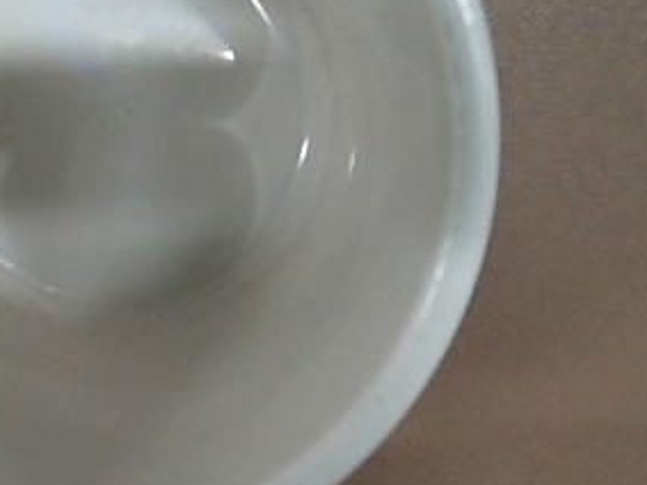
the spot at pixel (483,284) z distance from camera: 186 millimeters.
viewer distance to the spot at pixel (245,465): 112 millimeters.
viewer distance to the spot at pixel (273,85): 166 millimeters.
sensor-to-spot at pixel (339,172) distance: 153 millimeters.
